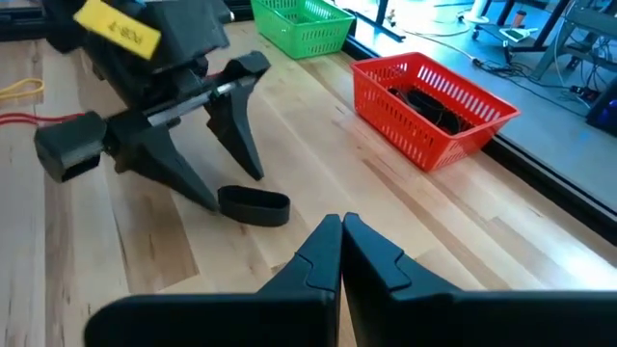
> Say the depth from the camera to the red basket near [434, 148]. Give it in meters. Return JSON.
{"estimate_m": 0.290}
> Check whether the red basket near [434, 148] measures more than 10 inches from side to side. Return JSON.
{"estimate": false}
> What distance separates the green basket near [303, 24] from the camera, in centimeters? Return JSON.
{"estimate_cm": 43.0}
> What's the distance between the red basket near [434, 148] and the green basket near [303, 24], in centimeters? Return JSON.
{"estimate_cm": 26.3}
